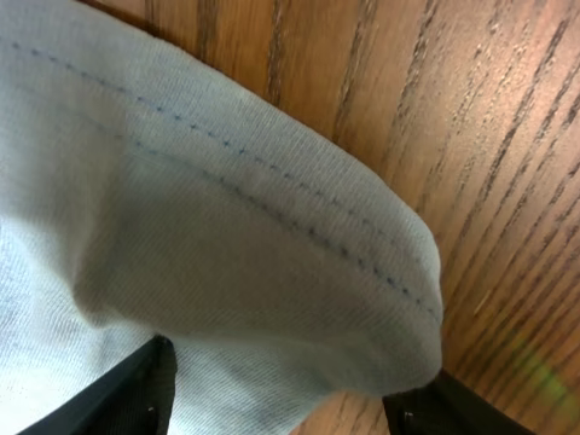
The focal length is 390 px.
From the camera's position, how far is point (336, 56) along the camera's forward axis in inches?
2.41

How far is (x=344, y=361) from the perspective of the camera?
0.077 meters

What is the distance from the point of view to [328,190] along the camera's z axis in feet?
0.215

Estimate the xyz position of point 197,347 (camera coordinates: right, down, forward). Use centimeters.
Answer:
(-2.1, 2.9, 8.7)

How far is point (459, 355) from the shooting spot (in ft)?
0.317

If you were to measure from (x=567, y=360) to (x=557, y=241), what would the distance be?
3.8cm

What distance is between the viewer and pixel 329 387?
0.088 m

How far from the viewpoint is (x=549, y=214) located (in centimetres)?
7.6

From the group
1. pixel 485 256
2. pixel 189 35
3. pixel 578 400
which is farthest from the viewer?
pixel 578 400

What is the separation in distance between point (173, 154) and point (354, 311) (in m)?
0.040

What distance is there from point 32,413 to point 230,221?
0.304 feet

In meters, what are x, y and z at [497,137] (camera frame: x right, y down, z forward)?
(0.036, -0.014, 0.068)

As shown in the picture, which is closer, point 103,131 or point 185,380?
point 103,131

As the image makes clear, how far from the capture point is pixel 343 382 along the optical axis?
0.271ft

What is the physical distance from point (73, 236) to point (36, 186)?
0.011 meters

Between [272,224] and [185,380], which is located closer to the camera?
[272,224]

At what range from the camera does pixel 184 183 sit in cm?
6.6

